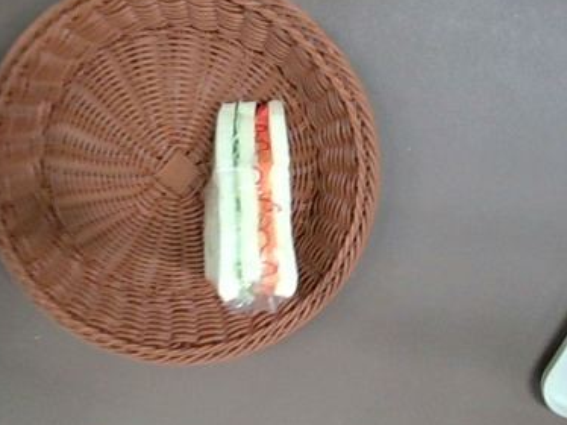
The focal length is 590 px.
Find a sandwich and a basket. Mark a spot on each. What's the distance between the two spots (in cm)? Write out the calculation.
Sandwich: pixel (250, 205), depth ≈ 39.1 cm
Basket: pixel (84, 178), depth ≈ 46.9 cm
Gap in the image plane ≈ 13.0 cm
Depth gap = 46.9 - 39.1 = 7.8 cm
Straight-line distance = √(gap in the image plane² + depth gap²) = √(13.0² + 7.8²) = 15.2 cm
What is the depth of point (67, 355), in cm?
53.5
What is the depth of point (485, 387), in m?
0.530
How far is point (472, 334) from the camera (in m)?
0.515
